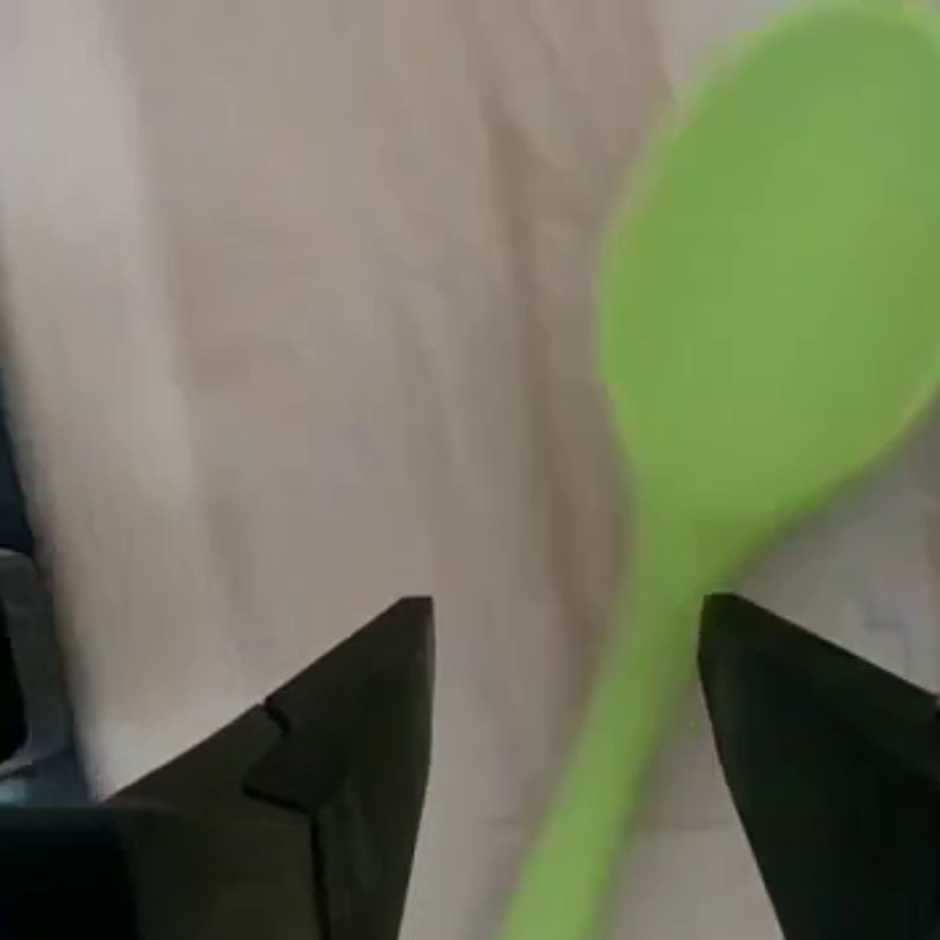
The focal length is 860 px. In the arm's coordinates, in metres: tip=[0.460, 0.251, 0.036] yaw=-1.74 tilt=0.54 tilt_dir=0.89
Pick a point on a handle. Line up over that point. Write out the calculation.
Handle: pixel (657, 601)
Spot straight below the gripper: (636, 585)
Error right in the picture ≈ 0.003 m
Error up in the picture ≈ -0.002 m
Picture right, in the arm's axes = (cos(yaw), sin(yaw)) = (cos(-1.74), sin(-1.74)) = (-0.168, -0.986)
Picture up, in the arm's axes = (-sin(yaw), cos(yaw)) = (0.986, -0.168)
Move = error right × picture right + error up × picture up = 0.003 × (-0.168, -0.986) + (-0.002) × (0.986, -0.168) = (-0.002, -0.003) m
New position = tip + move = (0.460, 0.251) + (-0.002, -0.003) = (0.458, 0.248) m
Distance to move = √((-0.002)² + (-0.003)²) = 0.004 m
Already lined up (within 0.02 m)? 0.004 < 0.02, so yes
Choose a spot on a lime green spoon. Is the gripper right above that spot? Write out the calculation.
Lime green spoon: pixel (805, 235)
Spot straight below the gripper: (636, 585)
Error right in the picture ≈ 0.025 m
Error up in the picture ≈ 0.050 m
Picture right, in the arm's axes = (cos(yaw), sin(yaw)) = (cos(-1.74), sin(-1.74)) = (-0.168, -0.986)
Picture up, in the arm's axes = (-sin(yaw), cos(yaw)) = (0.986, -0.168)
Move = error right × picture right + error up × picture up = 0.025 × (-0.168, -0.986) + 0.050 × (0.986, -0.168) = (0.045, -0.033) m
New position = tip + move = (0.460, 0.251) + (0.045, -0.033) = (0.505, 0.218) m
Distance to move = √(0.045² + (-0.033)²) = 0.056 m
Lined up (within 0.02 m)? 0.056 ≥ 0.02, so no
